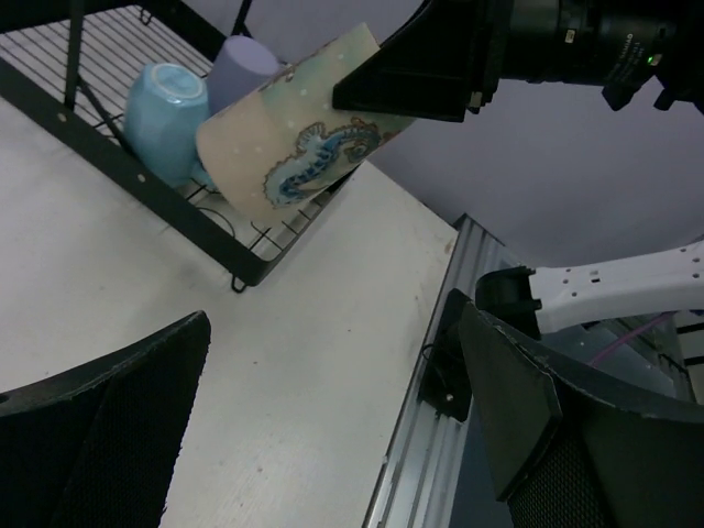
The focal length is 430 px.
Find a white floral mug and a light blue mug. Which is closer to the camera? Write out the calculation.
White floral mug: pixel (277, 147), depth: about 28.4 cm
Light blue mug: pixel (167, 101), depth: about 39.0 cm
Depths: 28.4 < 39.0
Answer: white floral mug
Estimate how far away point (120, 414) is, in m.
0.09
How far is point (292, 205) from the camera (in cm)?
31.7
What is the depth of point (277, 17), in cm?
70.1
